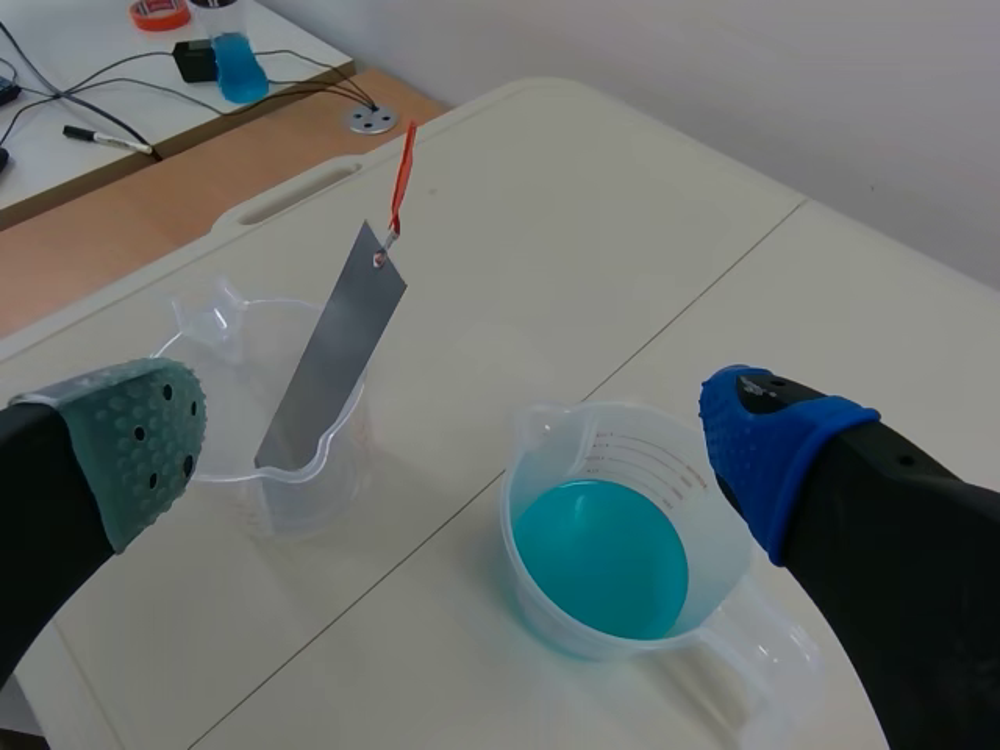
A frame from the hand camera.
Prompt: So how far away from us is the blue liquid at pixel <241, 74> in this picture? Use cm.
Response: 87.1 cm

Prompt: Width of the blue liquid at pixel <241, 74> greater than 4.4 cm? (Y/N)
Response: Y

